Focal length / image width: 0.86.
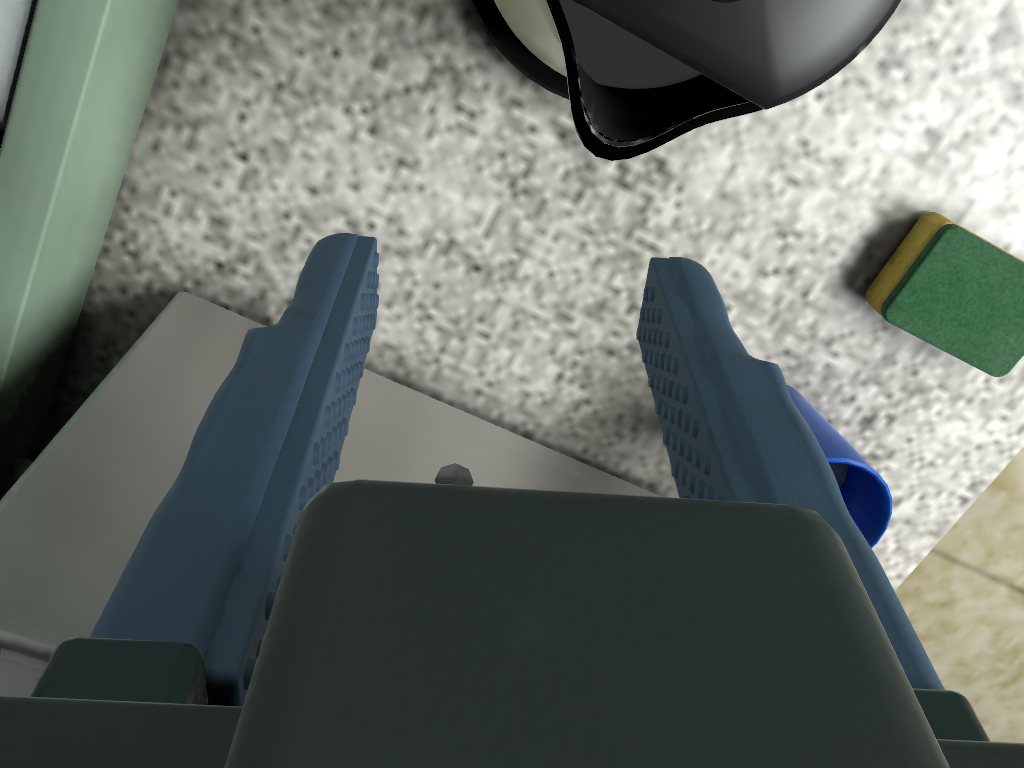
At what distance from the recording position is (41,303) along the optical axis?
456 mm

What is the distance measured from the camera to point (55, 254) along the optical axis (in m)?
0.443

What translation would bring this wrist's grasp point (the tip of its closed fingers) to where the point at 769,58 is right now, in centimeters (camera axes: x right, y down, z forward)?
(7.9, -8.1, 10.4)

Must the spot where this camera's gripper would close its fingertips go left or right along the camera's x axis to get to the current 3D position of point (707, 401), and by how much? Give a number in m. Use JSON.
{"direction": "right", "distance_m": 0.027}

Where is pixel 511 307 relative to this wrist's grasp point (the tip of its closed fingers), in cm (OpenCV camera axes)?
(0.0, -2.9, 37.8)

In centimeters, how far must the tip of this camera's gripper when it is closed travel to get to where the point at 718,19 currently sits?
14.7

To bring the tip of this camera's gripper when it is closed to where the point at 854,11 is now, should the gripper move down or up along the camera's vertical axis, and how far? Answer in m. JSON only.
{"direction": "up", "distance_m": 0.094}

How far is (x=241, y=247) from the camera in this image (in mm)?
524

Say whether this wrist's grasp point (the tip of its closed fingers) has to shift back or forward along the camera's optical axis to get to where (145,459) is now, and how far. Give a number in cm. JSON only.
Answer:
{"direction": "forward", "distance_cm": 21.5}

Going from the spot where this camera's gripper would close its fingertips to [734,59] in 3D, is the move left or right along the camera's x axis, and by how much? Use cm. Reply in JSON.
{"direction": "right", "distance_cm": 6.9}

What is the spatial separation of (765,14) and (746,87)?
0.072ft

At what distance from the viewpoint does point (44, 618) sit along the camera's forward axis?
29.4 cm

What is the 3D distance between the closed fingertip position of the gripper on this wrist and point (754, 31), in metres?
0.151

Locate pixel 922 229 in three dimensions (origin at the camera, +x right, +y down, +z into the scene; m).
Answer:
(0.239, -0.090, 0.516)

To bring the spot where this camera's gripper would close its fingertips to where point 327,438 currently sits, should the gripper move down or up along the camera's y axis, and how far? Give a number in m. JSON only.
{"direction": "down", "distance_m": 0.026}

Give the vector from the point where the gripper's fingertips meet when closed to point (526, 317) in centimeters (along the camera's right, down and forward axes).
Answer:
(0.9, -2.3, 38.1)

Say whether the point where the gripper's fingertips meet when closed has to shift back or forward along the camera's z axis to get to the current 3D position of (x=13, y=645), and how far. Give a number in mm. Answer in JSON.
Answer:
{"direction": "forward", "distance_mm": 116}

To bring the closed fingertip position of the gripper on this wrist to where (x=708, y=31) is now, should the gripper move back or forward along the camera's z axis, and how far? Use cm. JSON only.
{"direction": "forward", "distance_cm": 10.0}

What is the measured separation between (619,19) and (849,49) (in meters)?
0.072

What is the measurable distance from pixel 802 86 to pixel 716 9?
38 millimetres
